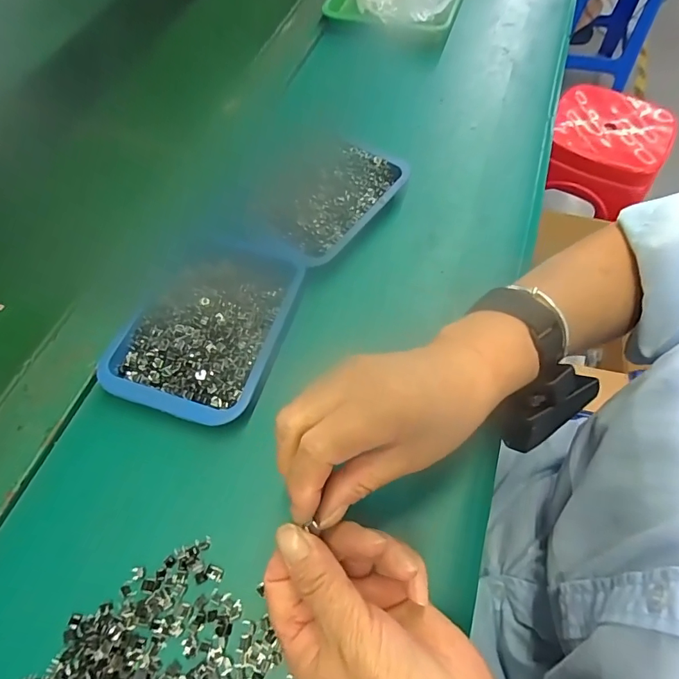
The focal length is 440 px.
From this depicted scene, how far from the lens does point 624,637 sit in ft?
0.663

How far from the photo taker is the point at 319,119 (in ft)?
1.982

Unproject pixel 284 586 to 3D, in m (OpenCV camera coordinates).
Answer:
(-0.027, 0.123, 0.218)

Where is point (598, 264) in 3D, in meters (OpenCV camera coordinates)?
(0.174, -0.050, 0.295)

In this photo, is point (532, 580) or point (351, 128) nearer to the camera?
point (532, 580)

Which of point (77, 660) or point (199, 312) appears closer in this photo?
point (77, 660)

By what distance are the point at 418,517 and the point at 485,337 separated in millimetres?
127

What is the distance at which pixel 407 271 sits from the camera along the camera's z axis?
1.265 feet

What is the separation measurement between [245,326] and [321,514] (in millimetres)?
176

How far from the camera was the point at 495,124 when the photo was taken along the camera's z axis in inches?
18.86

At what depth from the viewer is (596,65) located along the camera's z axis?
1.614 m

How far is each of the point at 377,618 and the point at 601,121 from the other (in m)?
1.195

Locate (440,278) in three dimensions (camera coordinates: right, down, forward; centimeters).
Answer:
(8.9, -5.4, 38.7)

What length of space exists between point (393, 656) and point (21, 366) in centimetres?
34.5

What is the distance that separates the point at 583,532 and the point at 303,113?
58.3 centimetres

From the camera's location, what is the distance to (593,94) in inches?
41.62

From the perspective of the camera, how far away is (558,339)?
0.886ft

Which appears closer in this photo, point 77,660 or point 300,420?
point 300,420

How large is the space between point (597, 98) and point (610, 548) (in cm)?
115.9

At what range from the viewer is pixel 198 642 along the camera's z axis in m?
0.254

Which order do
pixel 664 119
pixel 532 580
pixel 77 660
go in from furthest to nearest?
pixel 664 119 > pixel 532 580 > pixel 77 660

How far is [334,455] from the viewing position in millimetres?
194

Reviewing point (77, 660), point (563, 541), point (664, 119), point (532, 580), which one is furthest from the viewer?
point (664, 119)
